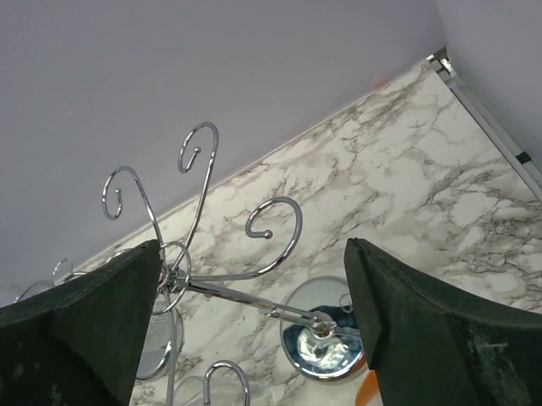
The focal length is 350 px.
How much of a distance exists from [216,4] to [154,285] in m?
0.444

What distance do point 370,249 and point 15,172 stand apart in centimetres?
71.1

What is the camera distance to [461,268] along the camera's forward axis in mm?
453

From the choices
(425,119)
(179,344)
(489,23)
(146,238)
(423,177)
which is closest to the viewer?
(489,23)

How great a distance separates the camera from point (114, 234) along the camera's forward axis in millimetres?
849

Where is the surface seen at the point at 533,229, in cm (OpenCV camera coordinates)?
(32.2, 3.3, 42.8)

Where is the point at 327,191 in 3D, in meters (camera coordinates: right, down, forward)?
(0.096, -0.020, 0.607)

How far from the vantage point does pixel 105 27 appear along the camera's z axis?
0.460 m

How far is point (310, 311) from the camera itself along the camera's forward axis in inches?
20.86

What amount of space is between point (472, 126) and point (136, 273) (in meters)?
0.542

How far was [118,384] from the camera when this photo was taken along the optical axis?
0.108 m

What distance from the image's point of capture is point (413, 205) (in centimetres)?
51.9

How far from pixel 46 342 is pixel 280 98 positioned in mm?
591

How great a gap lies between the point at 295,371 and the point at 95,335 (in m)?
0.477

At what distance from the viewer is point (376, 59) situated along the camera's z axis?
59.6 cm

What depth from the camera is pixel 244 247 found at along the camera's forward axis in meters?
0.653

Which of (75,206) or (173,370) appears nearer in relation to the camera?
(173,370)

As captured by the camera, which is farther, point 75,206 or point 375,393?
point 75,206

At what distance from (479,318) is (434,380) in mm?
20

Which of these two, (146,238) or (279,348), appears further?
(146,238)

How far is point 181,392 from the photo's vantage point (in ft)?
1.973

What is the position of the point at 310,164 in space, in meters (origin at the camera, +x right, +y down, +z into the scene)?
(0.073, -0.071, 0.648)

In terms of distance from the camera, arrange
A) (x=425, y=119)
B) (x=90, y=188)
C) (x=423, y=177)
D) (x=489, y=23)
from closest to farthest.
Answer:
1. (x=489, y=23)
2. (x=423, y=177)
3. (x=425, y=119)
4. (x=90, y=188)
